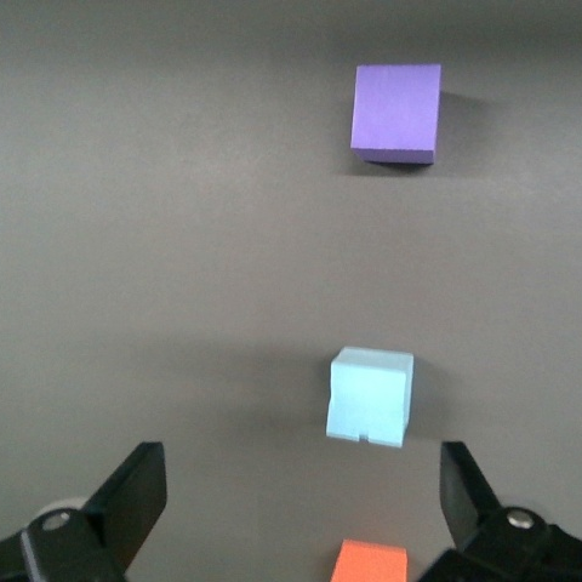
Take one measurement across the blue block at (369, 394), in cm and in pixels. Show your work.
True span ≈ 7.7 cm
Endpoints: (365, 440), (374, 350)
Apparent span = sqrt((374 - 365)^2 + (440 - 350)^2) = 90 px
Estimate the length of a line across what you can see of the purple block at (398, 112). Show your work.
True span ≈ 6.2 cm
Endpoints: (353, 110), (438, 114)
Apparent span = sqrt((438 - 353)^2 + (114 - 110)^2) = 85 px
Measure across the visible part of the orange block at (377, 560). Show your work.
True span ≈ 6.4 cm
Endpoints: (336, 560), (408, 560)
Apparent span = 408 - 336 = 72 px
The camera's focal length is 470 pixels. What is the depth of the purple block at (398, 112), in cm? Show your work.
Distance = focal length * true span / apparent span = 470 * 6.2 / 85 = 34.3 cm
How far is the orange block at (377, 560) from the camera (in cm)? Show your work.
Distance = focal length * true span / apparent span = 470 * 6.4 / 72 = 41.8 cm
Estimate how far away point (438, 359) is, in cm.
40.8
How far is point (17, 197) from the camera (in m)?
0.495
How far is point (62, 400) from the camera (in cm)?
50.8
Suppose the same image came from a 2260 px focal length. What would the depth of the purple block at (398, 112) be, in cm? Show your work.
Distance = focal length * true span / apparent span = 2260 * 6.2 / 85 = 164.8 cm
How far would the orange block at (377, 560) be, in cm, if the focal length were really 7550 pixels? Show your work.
Distance = focal length * true span / apparent span = 7550 * 6.4 / 72 = 671.1 cm
